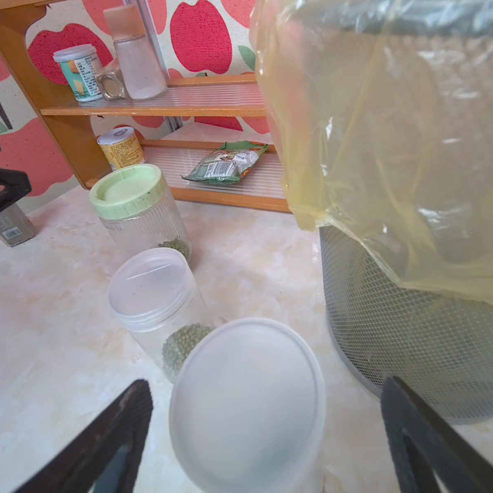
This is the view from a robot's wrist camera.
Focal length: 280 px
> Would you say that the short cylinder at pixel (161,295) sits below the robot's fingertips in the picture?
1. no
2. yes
1. no
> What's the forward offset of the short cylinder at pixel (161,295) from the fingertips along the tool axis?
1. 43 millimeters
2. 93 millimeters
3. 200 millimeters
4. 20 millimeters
2. 93 millimeters
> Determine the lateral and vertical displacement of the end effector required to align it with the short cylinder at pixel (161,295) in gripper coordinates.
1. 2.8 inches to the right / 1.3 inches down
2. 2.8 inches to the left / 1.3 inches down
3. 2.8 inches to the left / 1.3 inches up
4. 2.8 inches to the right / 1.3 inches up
2. 2.8 inches to the left / 1.3 inches down
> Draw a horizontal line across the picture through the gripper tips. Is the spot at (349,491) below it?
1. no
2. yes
2. yes
